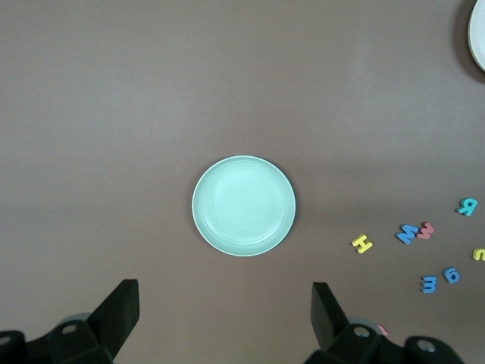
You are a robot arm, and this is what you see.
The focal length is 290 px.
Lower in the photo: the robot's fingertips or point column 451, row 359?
point column 451, row 359
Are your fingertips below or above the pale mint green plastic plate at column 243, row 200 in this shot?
below
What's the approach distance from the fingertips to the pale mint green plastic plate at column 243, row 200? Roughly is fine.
about 42 cm
